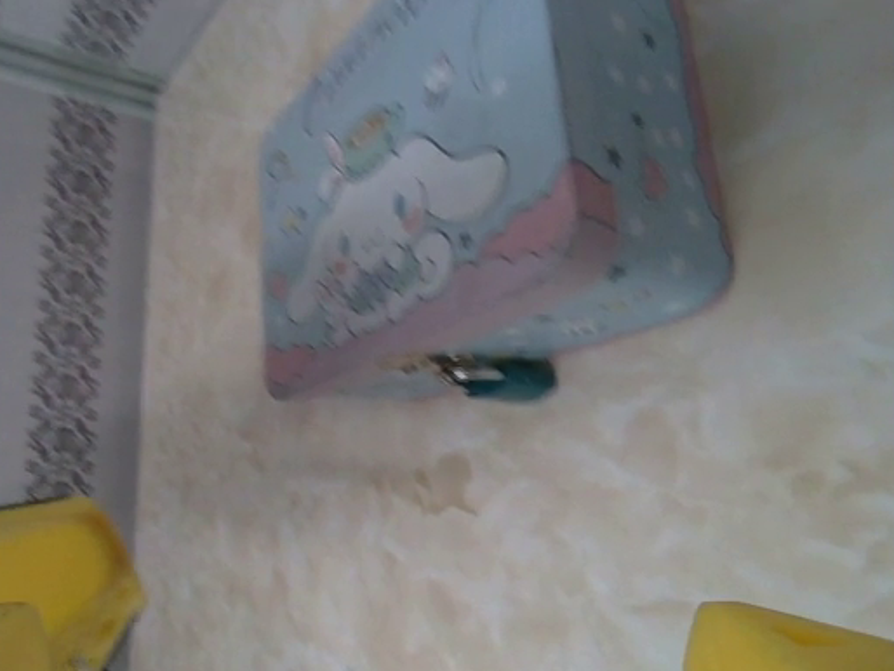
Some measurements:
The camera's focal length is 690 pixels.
Closer to the TCP: the pale blue cartoon tin seen at [486, 181] or the small teal-blue padlock seen at [512, 374]? Reply in plain English. That's the pale blue cartoon tin.
